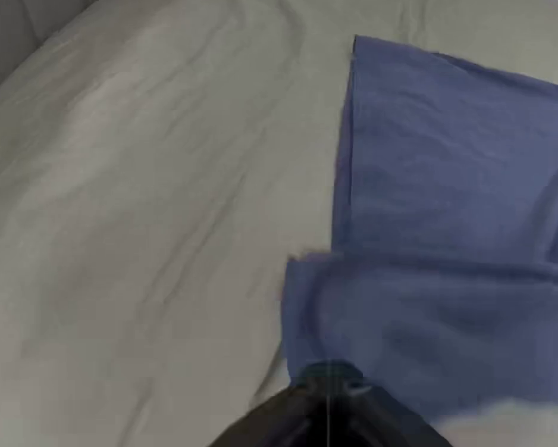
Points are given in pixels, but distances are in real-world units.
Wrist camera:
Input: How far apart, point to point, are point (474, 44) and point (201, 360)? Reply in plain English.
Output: 46.5 centimeters
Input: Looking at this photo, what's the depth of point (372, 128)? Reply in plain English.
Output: Looks like 25.9 centimeters.
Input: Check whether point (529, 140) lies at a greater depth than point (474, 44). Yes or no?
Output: No.
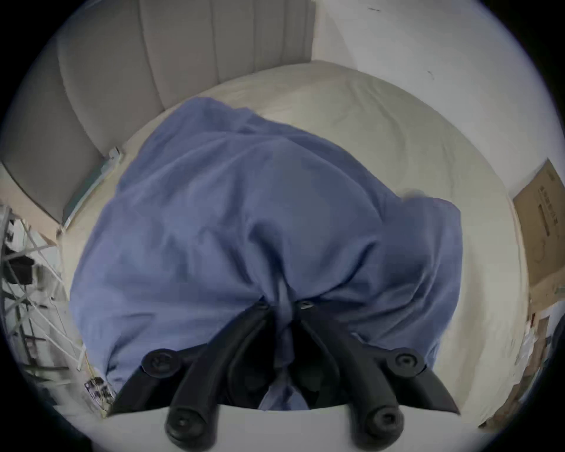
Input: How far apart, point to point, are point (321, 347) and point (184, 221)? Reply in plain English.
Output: 13.3 centimeters
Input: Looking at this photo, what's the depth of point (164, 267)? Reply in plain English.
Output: Looks like 11.9 centimeters.
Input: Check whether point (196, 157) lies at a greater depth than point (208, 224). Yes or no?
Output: Yes.
